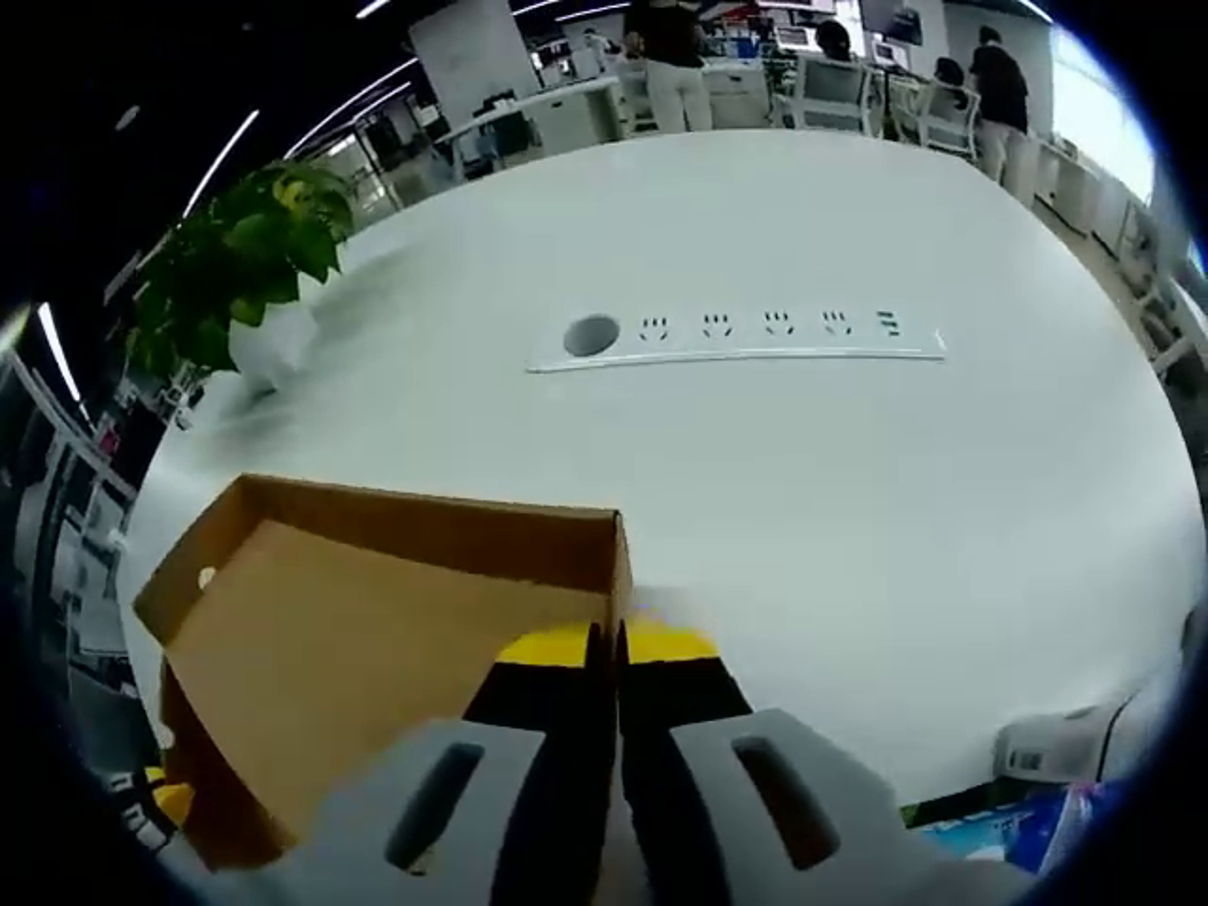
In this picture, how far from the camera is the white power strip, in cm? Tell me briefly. Its depth is about 27.1cm.
